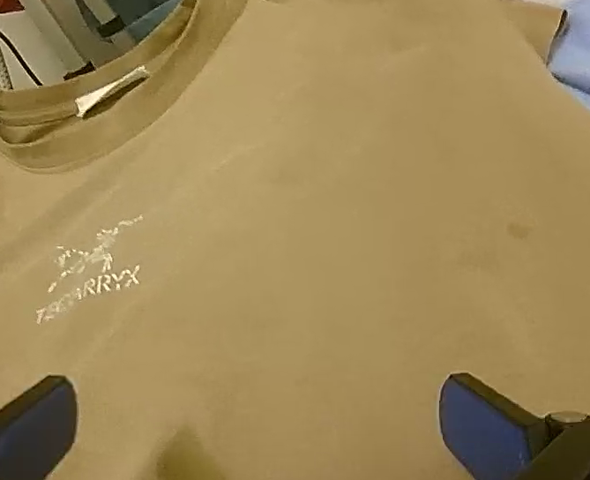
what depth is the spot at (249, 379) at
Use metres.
It's roughly 0.210 metres from the lens.
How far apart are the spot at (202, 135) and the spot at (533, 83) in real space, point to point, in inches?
Roughly 6.8 inches in a straight line.
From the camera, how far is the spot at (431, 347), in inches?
7.4 inches, roughly.
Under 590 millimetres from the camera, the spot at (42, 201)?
Yes.
